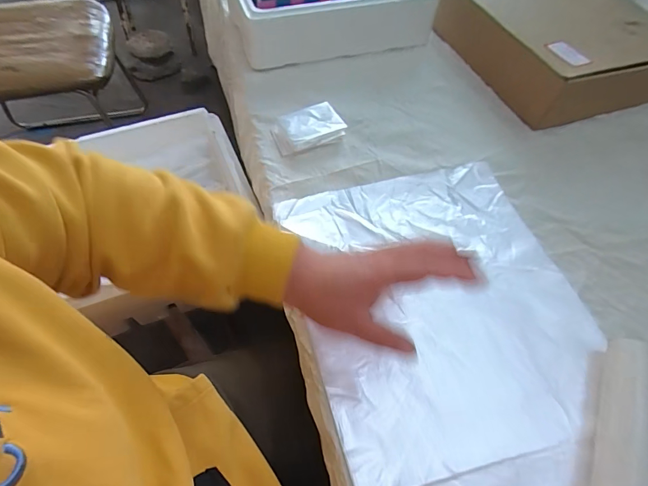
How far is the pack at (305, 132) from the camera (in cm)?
56.2
